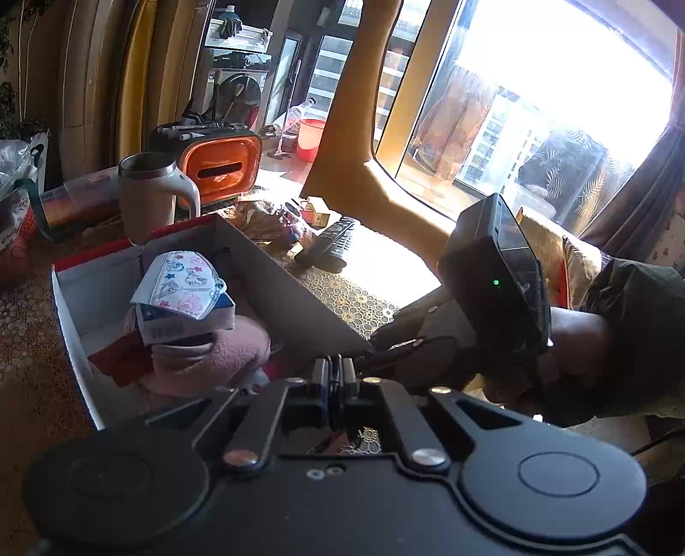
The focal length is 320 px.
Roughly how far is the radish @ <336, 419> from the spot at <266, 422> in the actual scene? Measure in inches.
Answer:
not in view
How far away from the viewer does the spot at <443, 175> sit? Measure in inches.
Answer:
roughly 87.5 inches
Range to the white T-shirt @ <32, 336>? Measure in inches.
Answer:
white T-shirt not found
Which is at less depth: the spot at <467, 190> or the spot at <259, 333>?
Answer:
the spot at <259, 333>
How much farther into the scene does the cardboard box @ <296, 295> lie than the spot at <364, 414>? Measure in inches.
Answer:
roughly 7.9 inches
